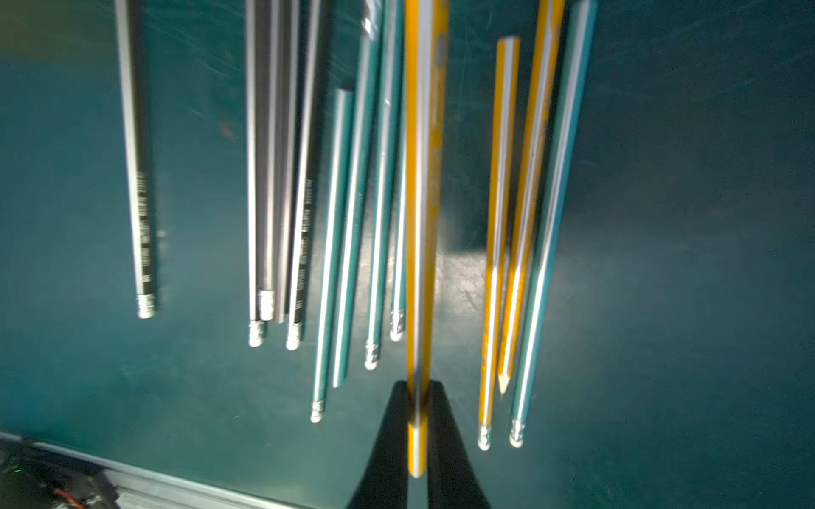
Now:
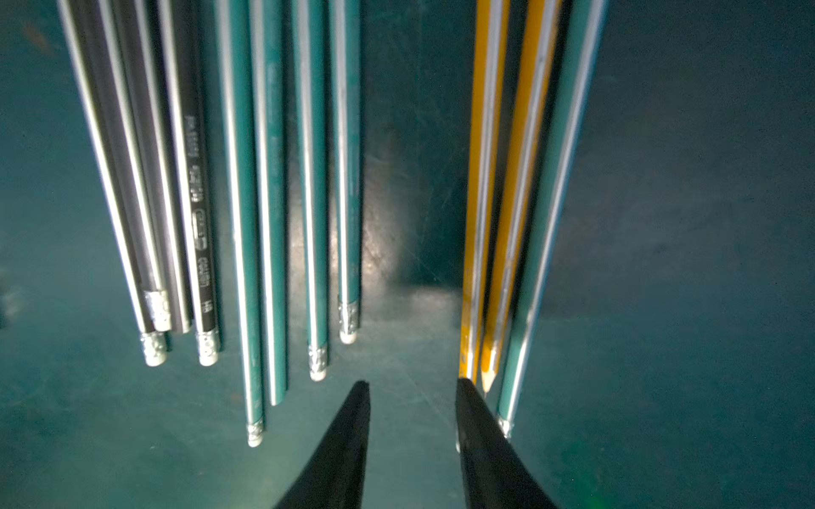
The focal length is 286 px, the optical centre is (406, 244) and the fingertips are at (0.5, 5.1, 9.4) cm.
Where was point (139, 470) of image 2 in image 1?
[223, 436]
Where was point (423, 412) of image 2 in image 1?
[451, 408]
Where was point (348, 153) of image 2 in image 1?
[406, 205]
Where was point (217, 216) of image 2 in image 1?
[313, 241]
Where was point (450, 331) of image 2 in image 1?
[474, 339]
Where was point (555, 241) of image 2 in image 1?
[554, 274]
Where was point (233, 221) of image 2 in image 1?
[326, 246]
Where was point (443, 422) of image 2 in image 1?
[467, 419]
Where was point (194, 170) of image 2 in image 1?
[306, 212]
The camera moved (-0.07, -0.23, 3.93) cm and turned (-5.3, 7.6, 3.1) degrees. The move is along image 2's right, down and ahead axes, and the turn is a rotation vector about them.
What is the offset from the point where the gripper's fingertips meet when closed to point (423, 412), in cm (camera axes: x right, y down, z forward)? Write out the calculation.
Same point in image 1: (451, 408)
Lens distortion: small
Corrected for the turn = (451, 408) rotated by (5.3, -7.6, -3.1) degrees = (419, 371)
Shift in y = 371 - 412 = -41 px
Pixels from centre = 371 - 244 = 127 px
Depth = (focal length × move down - pixels from centre × move ahead) / shift = (286 × (-0.23) - 127 × 3.93) / (-41) = (-65.78 - 499.11) / (-41) = -564.89 / (-41) = 13.8 cm
Right of the camera ≈ 0.8 cm
Down from the camera ≈ 7.6 cm
Offset = (right, down, depth) - fingertips = (0.8, 7.6, 13.8) - (0.5, 5.1, 9.4) = (0.3, 2.5, 4.4) cm
Is that point where the fingertips would close? no
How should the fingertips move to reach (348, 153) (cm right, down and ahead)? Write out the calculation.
Same point in image 1: (406, 205)
Lens distortion: small
Corrected for the turn = (406, 205) rotated by (5.3, -7.6, -3.1) degrees = (365, 178)
Shift in y = 178 - 153 = 25 px
Pixels from centre = 178 - 244 = -66 px
Depth = (focal length × move down - pixels from centre × move ahead) / shift = (286 × (-0.23) - (-66) × 3.93) / 25 = (-65.78 - (-259.38)) / 25 = 193.6 / 25 = 7.7 cm
Right of the camera ≈ -1.6 cm
Down from the camera ≈ -2.3 cm
Offset = (right, down, depth) - fingertips = (-1.6, -2.3, 7.7) - (0.5, 5.1, 9.4) = (-2.1, -7.4, -1.7) cm
Is that point where the fingertips would close? no
